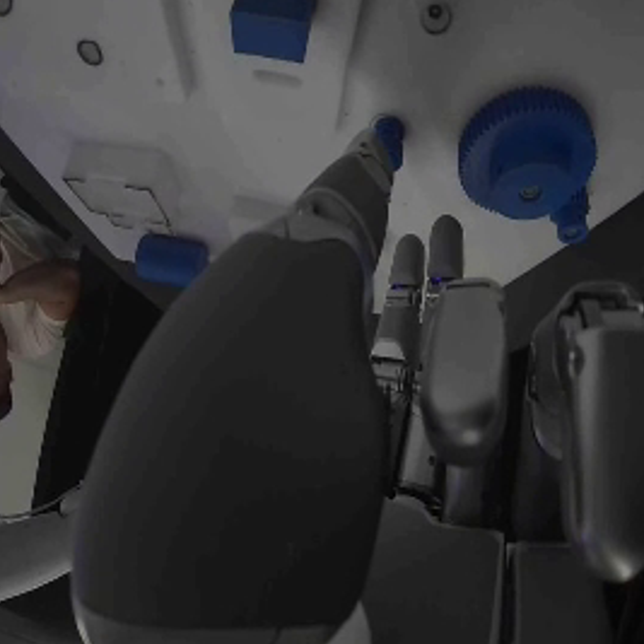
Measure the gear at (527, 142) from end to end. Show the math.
Physical span: about 4.8 cm
Edges: (517, 218), (536, 85)
Apparent span = sqrt((536 - 517)^2 + (218 - 85)^2) = 134 px
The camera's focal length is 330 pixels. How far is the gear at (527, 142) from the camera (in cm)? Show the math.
Distance from the camera = focal length * physical span / apparent span = 330 * 4.8 / 134 = 11.8 cm
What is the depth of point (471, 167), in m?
0.128
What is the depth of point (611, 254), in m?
0.164
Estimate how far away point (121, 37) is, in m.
0.094
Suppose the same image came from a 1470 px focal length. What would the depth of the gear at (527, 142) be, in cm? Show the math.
Distance from the camera = focal length * physical span / apparent span = 1470 * 4.8 / 134 = 52.7 cm
